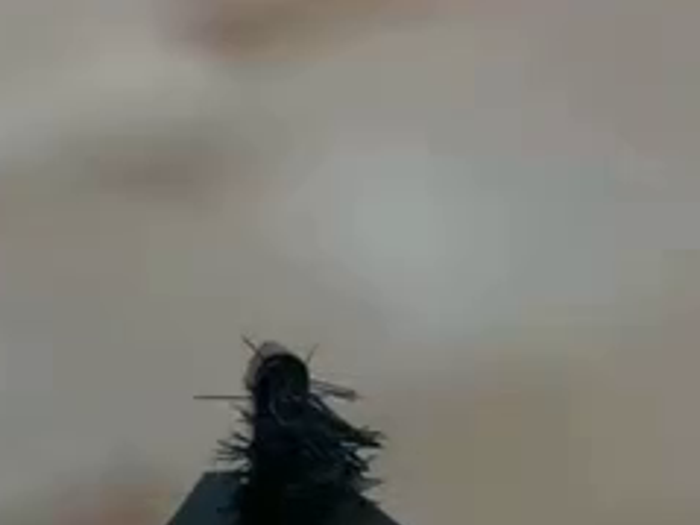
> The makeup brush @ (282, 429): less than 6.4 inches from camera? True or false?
true
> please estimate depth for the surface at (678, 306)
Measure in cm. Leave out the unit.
12.9
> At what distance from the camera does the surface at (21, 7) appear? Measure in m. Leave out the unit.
0.107
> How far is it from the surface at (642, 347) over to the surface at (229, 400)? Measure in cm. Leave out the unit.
5.4
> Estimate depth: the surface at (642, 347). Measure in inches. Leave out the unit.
5.0
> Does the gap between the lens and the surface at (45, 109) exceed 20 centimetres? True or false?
false
